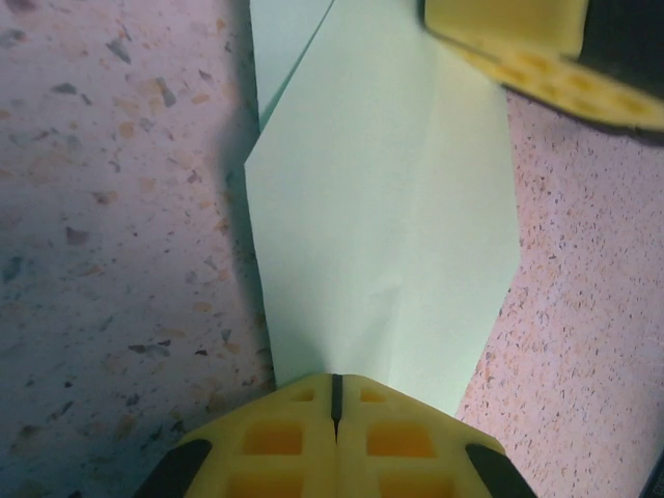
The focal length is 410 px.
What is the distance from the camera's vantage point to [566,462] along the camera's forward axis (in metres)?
0.196

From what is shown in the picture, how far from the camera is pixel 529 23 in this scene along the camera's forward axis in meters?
0.082

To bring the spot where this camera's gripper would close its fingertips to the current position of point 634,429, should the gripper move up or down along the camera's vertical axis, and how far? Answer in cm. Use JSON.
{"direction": "down", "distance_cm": 8.5}

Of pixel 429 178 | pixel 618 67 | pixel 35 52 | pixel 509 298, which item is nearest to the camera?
pixel 35 52

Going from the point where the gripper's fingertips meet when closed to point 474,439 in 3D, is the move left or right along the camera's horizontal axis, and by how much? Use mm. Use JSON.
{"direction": "right", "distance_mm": 21}

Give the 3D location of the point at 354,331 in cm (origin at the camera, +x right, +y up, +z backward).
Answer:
(0.5, -2.0, -9.6)

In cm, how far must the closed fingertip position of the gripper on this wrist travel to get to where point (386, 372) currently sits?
1.8

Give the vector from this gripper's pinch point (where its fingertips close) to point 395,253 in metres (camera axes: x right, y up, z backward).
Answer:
(0.015, 0.033, -0.010)

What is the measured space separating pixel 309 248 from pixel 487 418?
4.08 inches

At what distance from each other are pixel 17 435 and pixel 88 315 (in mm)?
19

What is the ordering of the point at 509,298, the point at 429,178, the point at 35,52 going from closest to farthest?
the point at 35,52
the point at 429,178
the point at 509,298

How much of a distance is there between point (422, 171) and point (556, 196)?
0.086 metres

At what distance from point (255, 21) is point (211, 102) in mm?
19

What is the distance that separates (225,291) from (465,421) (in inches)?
3.97

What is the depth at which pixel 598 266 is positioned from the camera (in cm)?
19.7

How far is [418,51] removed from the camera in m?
0.102

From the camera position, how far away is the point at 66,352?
62 mm

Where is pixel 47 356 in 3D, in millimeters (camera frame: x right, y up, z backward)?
(-43, -16, -61)

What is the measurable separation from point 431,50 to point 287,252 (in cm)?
6.7

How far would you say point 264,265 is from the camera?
0.268ft

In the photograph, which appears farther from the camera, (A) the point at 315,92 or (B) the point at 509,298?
(B) the point at 509,298

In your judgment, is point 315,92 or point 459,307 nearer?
point 315,92

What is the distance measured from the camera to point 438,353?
0.391 ft

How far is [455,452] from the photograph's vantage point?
0.194 feet

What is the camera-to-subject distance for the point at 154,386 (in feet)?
0.233

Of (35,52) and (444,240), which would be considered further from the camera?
(444,240)

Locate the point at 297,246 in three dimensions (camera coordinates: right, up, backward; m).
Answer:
(-0.007, 0.000, -0.085)
